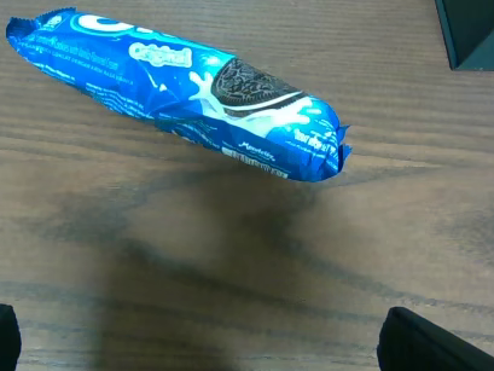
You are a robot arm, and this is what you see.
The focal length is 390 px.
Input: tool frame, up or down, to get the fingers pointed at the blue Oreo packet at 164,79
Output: You'd move up.
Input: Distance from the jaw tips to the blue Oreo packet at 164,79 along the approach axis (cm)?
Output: That'd be 12.8 cm.
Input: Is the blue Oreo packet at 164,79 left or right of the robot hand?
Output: Left, I think.
